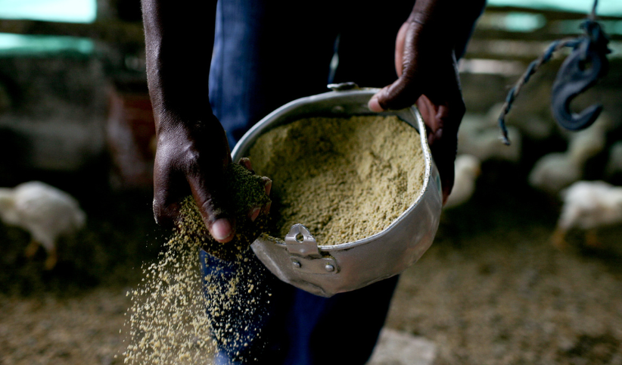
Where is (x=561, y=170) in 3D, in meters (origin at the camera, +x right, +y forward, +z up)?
(1.46, 2.72, 0.07)

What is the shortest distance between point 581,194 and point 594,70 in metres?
1.43

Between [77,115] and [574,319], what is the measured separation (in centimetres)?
247

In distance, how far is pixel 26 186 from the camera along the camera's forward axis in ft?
5.75

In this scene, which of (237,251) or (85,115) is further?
(85,115)

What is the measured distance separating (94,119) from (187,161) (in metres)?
2.04

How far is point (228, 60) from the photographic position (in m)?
0.86

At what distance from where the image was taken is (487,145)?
2774 mm

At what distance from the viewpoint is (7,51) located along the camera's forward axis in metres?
2.15

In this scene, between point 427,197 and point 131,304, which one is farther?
point 131,304

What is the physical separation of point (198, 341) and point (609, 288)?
1.91 meters

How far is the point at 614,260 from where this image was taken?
2274 millimetres

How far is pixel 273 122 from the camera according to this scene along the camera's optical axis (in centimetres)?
80

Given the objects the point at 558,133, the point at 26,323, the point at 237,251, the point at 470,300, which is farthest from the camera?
the point at 558,133

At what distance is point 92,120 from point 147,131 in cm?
48

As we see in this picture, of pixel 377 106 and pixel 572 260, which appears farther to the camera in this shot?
pixel 572 260

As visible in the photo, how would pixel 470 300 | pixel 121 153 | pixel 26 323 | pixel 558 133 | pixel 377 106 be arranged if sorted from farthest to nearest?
1. pixel 558 133
2. pixel 121 153
3. pixel 470 300
4. pixel 26 323
5. pixel 377 106

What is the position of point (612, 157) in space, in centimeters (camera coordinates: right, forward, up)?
(194, 302, 16)

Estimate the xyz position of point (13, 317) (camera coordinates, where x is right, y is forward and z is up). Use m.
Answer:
(-0.98, 1.42, -0.45)

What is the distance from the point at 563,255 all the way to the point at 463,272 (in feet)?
2.01

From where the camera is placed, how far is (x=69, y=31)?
213 centimetres

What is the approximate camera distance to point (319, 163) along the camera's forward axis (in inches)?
32.7

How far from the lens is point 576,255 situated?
7.49 ft
